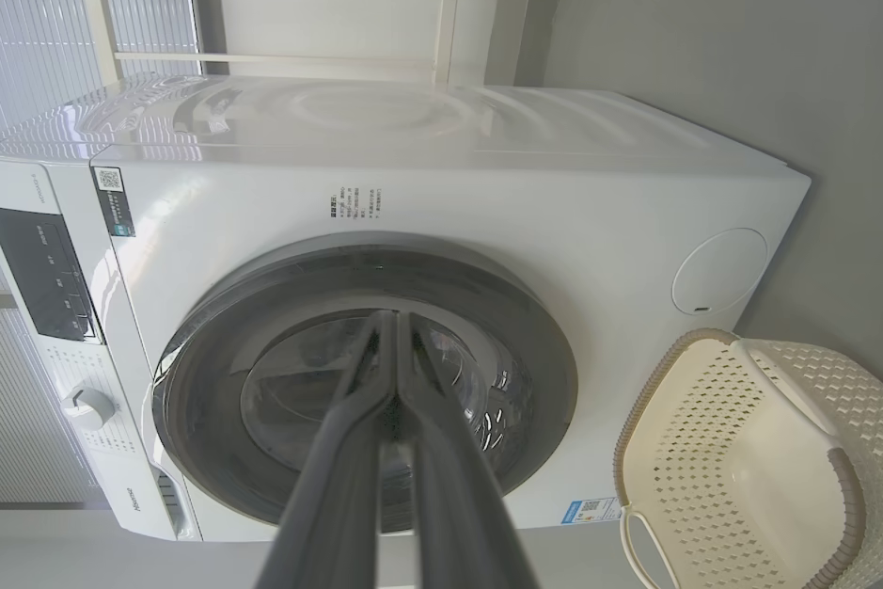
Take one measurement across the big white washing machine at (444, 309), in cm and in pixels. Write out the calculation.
True size ≈ 76.6 cm
Edges: (21, 309), (742, 309)
Size in pixels = 742 − 21 = 721 px
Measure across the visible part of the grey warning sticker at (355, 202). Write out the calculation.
True size ≈ 4.6 cm
Edges: (329, 202), (382, 202)
Size in pixels = 382 − 329 = 53 px
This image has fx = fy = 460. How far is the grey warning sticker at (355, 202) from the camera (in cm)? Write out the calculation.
Depth = focal length × true size / size in pixels = 460 × 4.6 / 53 = 39.9 cm
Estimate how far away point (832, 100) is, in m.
0.41
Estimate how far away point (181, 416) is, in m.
0.48
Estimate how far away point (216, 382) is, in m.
0.48
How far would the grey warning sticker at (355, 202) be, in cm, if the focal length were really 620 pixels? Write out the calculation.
Depth = focal length × true size / size in pixels = 620 × 4.6 / 53 = 53.8 cm
